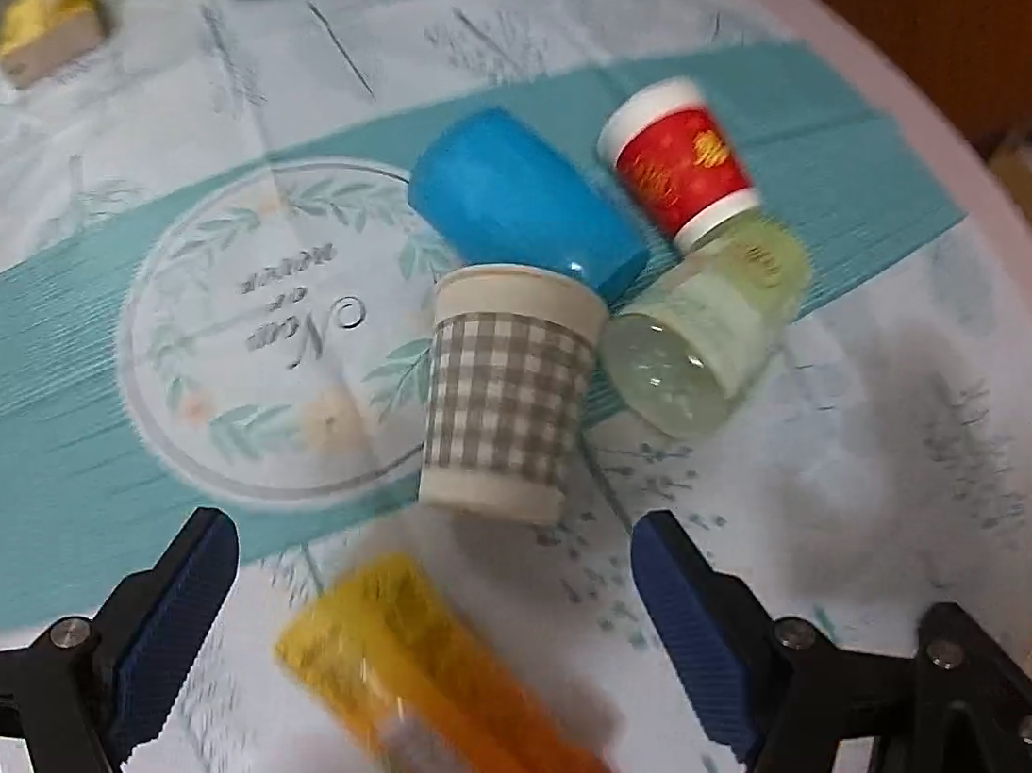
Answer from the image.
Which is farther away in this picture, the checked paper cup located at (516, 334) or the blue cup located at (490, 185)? The blue cup.
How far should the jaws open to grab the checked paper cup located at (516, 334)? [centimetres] Approx. 5.9 cm.
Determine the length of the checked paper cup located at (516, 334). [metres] Approx. 0.092 m.
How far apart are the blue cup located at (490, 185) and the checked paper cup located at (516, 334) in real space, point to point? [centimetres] Approx. 8.5 cm.
